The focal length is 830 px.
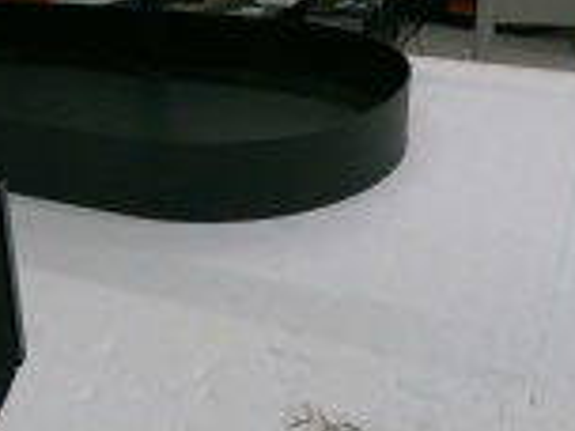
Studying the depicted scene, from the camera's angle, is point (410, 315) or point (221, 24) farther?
point (221, 24)

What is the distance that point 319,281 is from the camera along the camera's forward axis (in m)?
0.25

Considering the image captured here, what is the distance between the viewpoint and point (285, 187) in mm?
283

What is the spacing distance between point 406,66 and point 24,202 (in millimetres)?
161

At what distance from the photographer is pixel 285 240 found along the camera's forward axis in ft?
0.90

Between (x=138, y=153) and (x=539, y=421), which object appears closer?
(x=539, y=421)

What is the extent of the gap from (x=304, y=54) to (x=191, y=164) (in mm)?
150

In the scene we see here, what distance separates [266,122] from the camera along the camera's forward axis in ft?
1.20

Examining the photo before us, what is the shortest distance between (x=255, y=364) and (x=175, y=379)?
0.069 ft

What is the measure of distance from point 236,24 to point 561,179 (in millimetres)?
184

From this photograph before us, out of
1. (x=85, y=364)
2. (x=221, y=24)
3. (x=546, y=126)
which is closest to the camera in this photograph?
(x=85, y=364)

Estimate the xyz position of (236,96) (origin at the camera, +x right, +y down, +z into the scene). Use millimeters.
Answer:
(-25, -58, 398)

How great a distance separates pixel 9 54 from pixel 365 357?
32.2 cm

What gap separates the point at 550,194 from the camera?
0.989 ft

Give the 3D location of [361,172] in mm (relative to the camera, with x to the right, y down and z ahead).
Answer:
(26, -16, 299)

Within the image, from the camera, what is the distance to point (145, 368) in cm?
21.5

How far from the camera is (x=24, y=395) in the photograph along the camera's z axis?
0.21 meters

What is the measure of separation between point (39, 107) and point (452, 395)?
0.866 feet

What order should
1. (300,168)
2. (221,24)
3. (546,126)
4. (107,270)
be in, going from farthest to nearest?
(221,24), (546,126), (300,168), (107,270)

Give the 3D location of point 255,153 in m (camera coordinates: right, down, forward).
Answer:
(-0.011, -0.021, 0.274)

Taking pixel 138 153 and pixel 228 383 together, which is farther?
pixel 138 153

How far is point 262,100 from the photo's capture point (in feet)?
1.29

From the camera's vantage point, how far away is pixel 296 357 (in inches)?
8.62
